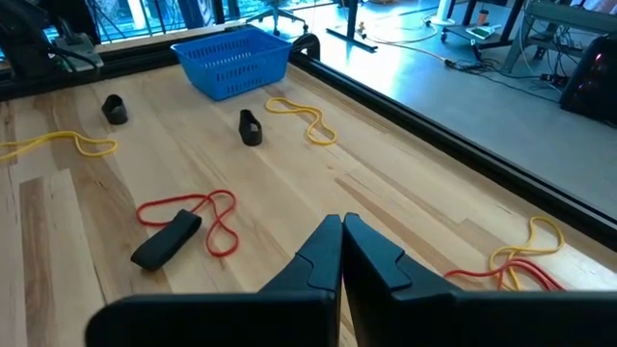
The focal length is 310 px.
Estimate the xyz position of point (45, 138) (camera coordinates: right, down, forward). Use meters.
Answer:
(-0.325, -0.042, 0.374)

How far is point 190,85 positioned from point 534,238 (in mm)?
492

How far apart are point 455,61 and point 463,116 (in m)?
0.99

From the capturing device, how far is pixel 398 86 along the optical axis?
242.3 centimetres

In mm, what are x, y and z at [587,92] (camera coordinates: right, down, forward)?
(1825, -541, 2073)

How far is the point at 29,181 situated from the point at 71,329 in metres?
0.19

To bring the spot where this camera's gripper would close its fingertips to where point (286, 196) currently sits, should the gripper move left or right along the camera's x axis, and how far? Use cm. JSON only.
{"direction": "left", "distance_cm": 3.8}

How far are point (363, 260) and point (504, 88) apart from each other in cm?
285.5

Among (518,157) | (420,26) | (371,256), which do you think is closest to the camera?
(371,256)

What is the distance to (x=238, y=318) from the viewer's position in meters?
0.03

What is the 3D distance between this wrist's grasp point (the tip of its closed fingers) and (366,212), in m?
0.19

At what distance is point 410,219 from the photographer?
0.962 ft

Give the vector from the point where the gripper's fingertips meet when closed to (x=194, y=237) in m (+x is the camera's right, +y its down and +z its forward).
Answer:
(-0.115, 0.038, 0.162)

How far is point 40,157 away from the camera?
34.8cm

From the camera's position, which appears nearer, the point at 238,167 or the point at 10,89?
the point at 238,167

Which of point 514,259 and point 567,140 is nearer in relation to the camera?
point 514,259

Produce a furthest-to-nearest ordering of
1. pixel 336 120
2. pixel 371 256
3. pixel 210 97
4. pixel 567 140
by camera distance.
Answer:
1. pixel 567 140
2. pixel 210 97
3. pixel 336 120
4. pixel 371 256

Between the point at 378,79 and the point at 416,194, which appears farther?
the point at 378,79

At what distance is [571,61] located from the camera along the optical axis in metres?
2.60

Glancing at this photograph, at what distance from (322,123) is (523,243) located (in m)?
0.26

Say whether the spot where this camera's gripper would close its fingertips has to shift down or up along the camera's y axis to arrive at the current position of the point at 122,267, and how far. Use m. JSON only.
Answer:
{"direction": "down", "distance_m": 0.057}

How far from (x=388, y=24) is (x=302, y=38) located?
11.638 feet

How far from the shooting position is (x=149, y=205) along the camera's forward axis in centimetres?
29.8

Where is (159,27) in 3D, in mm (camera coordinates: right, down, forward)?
(-1483, -1392, 2968)

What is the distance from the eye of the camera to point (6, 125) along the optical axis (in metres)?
0.40

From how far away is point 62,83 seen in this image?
0.47 meters

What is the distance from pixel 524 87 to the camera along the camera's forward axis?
8.011 feet
